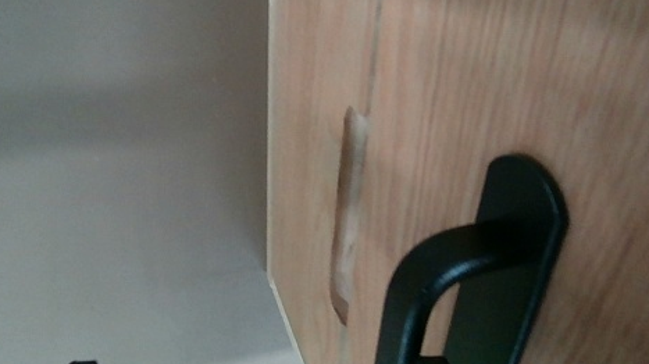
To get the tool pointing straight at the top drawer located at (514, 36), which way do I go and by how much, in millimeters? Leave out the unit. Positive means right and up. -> 67, 89
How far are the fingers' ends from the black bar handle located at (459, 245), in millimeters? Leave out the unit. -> 68
